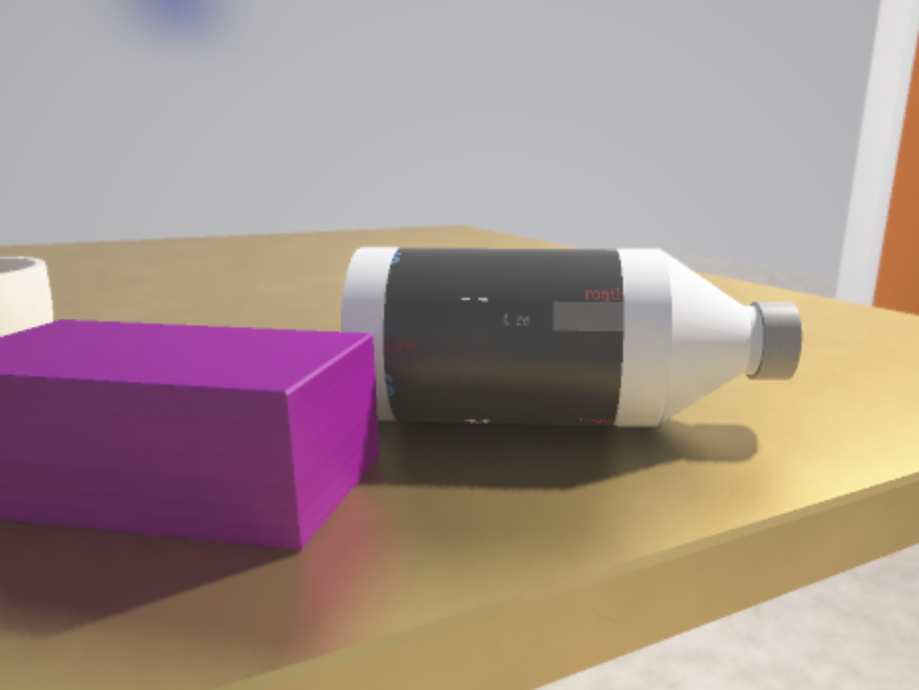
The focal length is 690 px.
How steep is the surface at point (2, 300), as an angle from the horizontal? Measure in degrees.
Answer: ~89°
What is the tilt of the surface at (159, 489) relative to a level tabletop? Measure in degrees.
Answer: ~90°
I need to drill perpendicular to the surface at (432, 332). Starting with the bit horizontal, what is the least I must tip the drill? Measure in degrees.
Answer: ~16°
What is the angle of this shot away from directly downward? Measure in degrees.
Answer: ~75°
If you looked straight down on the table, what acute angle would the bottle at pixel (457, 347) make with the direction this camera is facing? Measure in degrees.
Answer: ~83°
